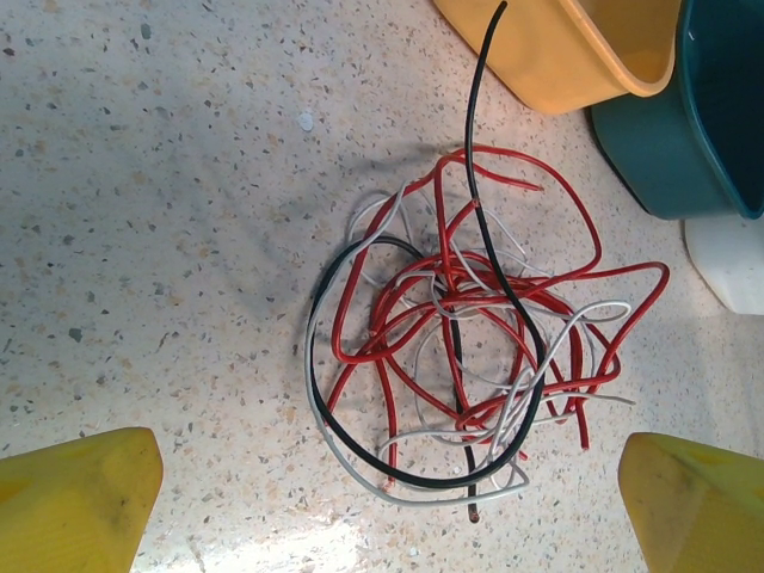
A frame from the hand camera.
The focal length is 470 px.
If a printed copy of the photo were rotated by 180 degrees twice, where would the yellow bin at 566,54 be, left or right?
Right.
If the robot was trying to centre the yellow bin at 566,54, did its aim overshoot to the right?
No.
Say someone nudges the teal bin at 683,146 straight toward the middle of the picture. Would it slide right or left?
Left.
